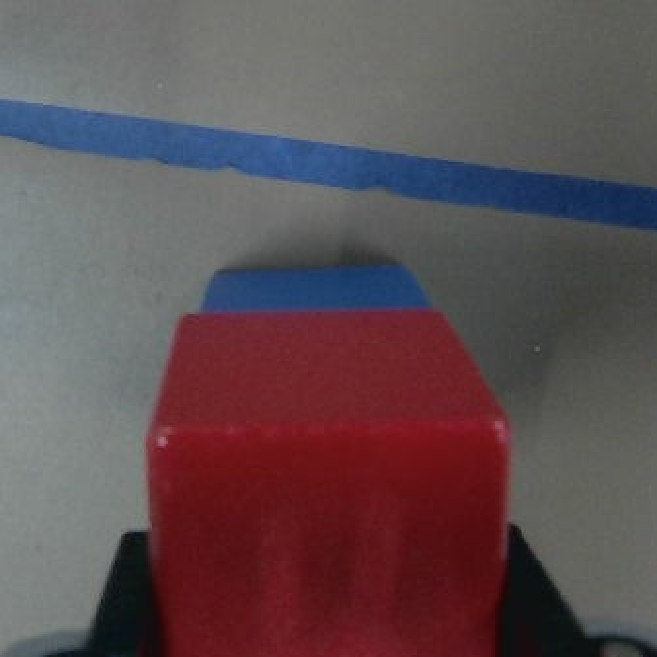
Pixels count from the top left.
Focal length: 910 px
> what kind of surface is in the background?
it's a plain, flat grayish surface with a strip of blue tape across it.
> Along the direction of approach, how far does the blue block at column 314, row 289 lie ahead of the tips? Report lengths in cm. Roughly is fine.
5
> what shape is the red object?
a cube-like block
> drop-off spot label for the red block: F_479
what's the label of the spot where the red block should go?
the red block should go to the spot labeled F_479.
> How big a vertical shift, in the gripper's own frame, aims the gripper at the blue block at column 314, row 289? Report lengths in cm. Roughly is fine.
up: 5
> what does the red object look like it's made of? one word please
plastic
